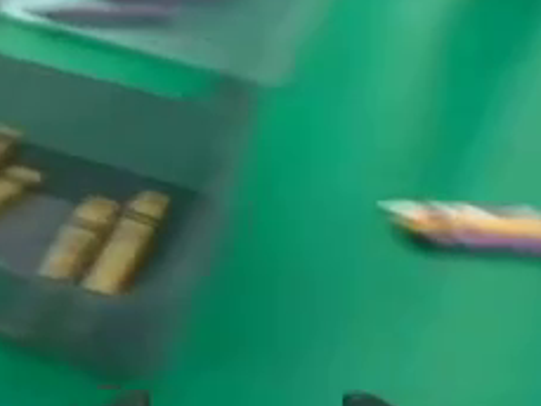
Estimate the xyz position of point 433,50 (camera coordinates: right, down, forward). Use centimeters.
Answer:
(10.1, -9.5, 51.5)

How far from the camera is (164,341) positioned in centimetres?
33.1

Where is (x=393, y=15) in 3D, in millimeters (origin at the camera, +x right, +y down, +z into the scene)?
(79, -123, 537)

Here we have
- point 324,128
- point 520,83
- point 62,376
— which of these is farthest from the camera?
point 520,83

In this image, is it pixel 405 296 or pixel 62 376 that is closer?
pixel 62 376

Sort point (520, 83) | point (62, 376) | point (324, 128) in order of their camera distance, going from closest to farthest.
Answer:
point (62, 376)
point (324, 128)
point (520, 83)

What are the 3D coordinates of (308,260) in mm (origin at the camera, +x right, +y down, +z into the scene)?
(18, 30, 397)

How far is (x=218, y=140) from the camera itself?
0.39 metres

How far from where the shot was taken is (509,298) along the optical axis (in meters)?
0.39

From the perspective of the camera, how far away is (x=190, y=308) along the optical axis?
0.36 m

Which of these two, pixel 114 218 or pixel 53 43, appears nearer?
pixel 114 218

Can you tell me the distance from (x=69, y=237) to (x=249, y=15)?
214 mm

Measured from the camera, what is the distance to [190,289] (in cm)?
34.3

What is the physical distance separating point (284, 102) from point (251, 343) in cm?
17.1

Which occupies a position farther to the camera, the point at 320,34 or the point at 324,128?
the point at 320,34

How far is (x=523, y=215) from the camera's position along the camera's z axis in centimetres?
41.9

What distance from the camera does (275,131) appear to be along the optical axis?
0.46 m

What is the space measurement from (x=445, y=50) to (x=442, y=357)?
8.95 inches

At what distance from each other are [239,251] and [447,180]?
126 mm

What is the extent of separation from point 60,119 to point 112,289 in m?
0.11

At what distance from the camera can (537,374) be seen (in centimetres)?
36.4

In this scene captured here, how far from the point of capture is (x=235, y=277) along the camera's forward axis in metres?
0.39

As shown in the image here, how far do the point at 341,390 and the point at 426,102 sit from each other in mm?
206
